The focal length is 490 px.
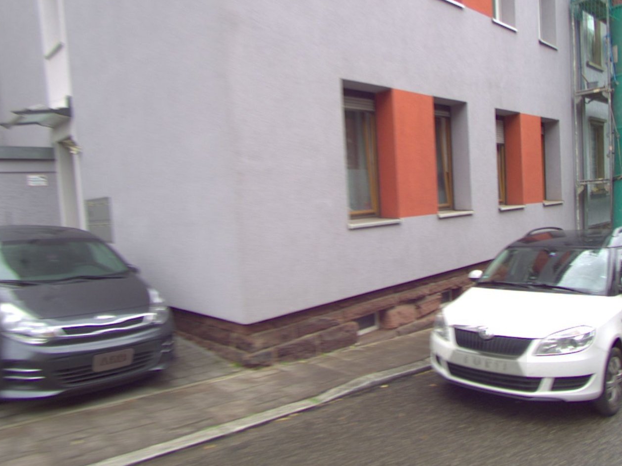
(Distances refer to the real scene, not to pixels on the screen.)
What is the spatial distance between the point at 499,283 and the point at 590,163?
9.53 meters

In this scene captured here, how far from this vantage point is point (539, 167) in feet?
33.0

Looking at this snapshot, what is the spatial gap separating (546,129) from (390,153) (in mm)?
6030

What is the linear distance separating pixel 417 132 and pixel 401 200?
1.04 metres

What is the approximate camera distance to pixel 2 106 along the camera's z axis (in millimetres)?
12418

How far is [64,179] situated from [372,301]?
6.59 meters

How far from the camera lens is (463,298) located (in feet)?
16.1

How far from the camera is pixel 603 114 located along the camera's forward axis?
1311cm

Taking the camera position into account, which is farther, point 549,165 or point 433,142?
point 549,165

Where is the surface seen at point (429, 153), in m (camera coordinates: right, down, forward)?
(1.82, -1.16, 7.40)

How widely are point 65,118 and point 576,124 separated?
11.0 meters

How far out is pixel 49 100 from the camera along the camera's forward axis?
8.48m

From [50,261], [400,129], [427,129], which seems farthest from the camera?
[427,129]

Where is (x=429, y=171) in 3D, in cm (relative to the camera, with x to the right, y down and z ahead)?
(182, -91, 741)

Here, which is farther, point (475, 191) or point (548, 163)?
point (548, 163)

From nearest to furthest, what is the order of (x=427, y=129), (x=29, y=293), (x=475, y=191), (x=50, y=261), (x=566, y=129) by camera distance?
(x=29, y=293) < (x=50, y=261) < (x=427, y=129) < (x=475, y=191) < (x=566, y=129)

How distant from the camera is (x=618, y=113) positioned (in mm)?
10677

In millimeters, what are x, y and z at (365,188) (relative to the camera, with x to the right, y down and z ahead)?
(834, -639, 7417)

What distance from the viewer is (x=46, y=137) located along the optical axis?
10.0 meters

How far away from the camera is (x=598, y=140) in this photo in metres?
13.4

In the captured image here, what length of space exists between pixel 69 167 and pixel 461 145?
7.32 meters

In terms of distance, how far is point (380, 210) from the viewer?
23.6 ft
